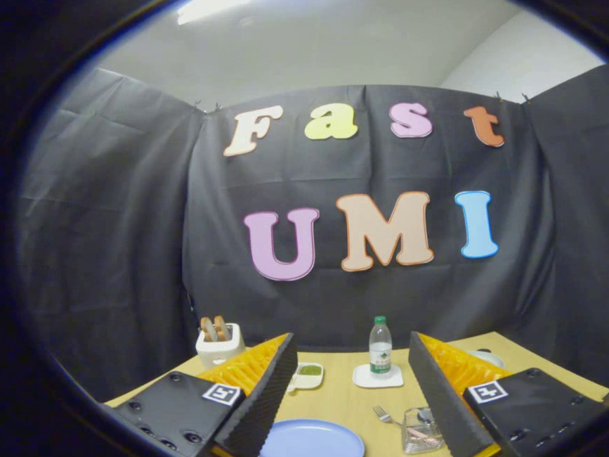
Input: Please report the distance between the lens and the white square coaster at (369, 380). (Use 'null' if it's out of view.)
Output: 48.2 centimeters.
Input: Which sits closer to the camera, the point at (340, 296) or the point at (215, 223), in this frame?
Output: The point at (340, 296).
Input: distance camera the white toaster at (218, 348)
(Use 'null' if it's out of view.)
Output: 48.6 centimeters.
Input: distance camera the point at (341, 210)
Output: 84.0 centimeters.
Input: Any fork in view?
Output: Yes.
